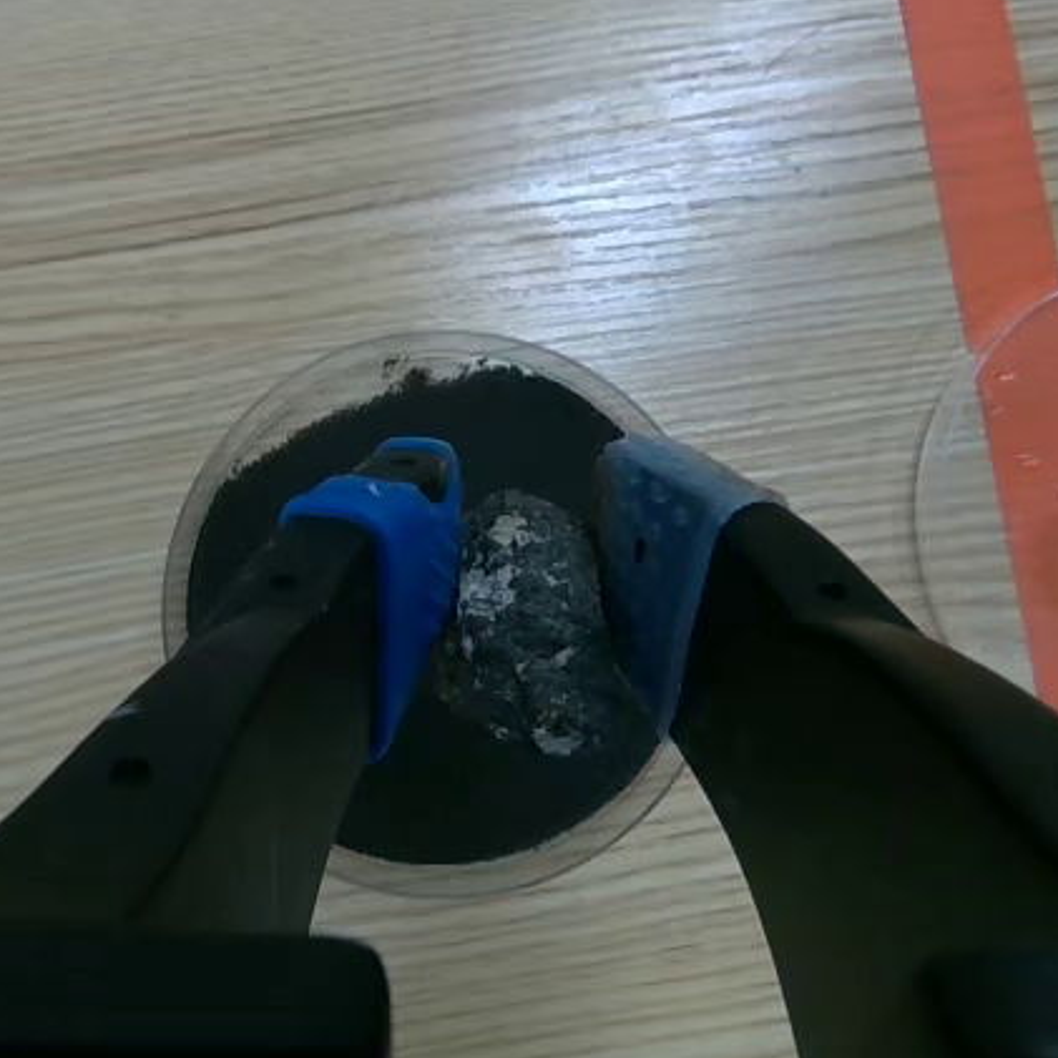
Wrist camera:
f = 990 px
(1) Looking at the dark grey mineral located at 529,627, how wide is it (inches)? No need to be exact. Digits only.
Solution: 1
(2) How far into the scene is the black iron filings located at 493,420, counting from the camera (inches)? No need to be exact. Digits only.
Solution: 7
